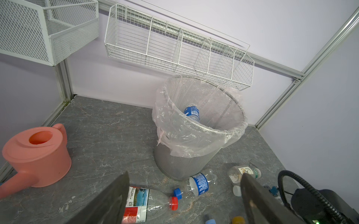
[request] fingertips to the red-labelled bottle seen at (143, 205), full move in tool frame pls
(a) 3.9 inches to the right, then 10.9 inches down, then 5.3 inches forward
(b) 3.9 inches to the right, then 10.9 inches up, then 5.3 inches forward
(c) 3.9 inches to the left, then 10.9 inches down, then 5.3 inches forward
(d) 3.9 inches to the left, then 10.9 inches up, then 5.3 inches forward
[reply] (c)
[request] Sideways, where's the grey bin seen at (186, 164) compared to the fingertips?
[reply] 0.7 inches to the right.
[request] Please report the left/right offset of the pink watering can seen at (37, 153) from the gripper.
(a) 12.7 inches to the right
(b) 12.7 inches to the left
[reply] (b)
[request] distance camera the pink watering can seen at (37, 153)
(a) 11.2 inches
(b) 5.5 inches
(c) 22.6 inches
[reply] (a)
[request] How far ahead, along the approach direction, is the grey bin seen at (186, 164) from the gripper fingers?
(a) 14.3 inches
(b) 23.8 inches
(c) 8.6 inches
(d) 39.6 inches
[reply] (c)
